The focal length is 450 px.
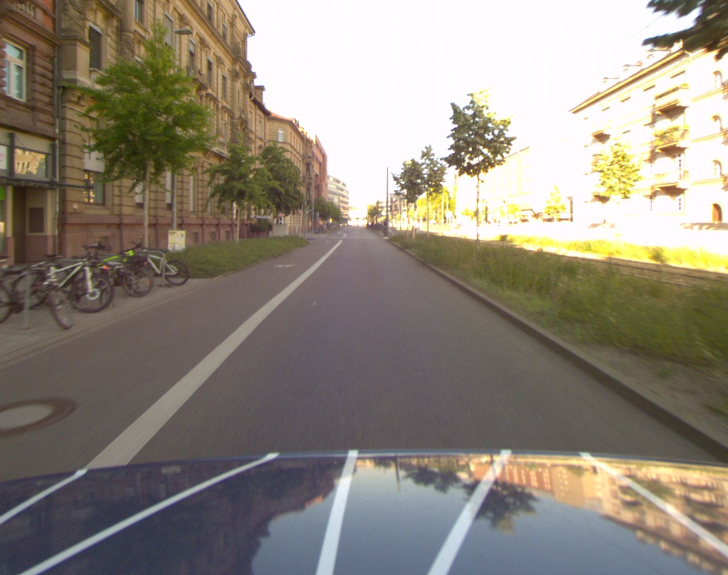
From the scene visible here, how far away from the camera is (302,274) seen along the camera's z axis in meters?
14.8

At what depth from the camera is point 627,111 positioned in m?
42.2

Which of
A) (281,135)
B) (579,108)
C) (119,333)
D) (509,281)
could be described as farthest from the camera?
(281,135)

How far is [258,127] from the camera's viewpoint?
42679mm

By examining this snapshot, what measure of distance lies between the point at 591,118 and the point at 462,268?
146 ft

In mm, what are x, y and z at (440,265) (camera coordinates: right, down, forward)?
(2302, -728, 13745)

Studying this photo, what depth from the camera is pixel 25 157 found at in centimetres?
1451

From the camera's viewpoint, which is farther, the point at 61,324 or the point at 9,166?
the point at 9,166

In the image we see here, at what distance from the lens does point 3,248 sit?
1317cm

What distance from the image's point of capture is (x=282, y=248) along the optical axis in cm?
2389

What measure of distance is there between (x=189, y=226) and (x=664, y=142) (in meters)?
37.2

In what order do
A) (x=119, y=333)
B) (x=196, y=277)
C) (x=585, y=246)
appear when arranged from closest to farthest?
(x=119, y=333) < (x=196, y=277) < (x=585, y=246)

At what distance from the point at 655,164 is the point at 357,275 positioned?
36724 millimetres

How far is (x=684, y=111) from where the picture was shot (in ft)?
113

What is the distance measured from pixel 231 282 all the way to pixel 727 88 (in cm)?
3609

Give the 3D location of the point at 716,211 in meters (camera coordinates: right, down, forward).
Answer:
(25.32, -5.64, 32.69)

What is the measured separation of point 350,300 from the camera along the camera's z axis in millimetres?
9600

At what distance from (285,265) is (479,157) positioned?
9003 millimetres

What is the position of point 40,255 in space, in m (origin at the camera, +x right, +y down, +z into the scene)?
(-10.94, -1.11, 14.98)

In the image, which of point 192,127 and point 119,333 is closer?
point 119,333

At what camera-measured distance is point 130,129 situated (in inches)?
478

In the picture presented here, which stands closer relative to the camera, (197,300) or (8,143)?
(197,300)

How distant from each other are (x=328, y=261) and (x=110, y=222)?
30.5ft
